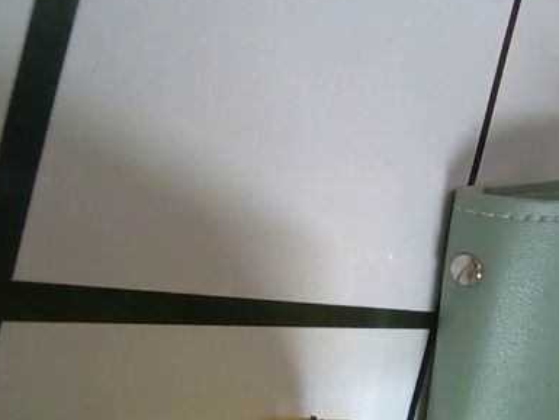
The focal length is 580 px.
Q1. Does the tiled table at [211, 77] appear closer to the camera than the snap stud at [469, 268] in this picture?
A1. Yes.

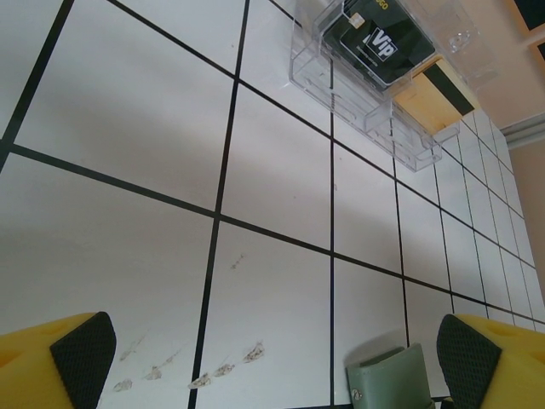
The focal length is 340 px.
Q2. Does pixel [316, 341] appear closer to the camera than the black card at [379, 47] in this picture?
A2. Yes.

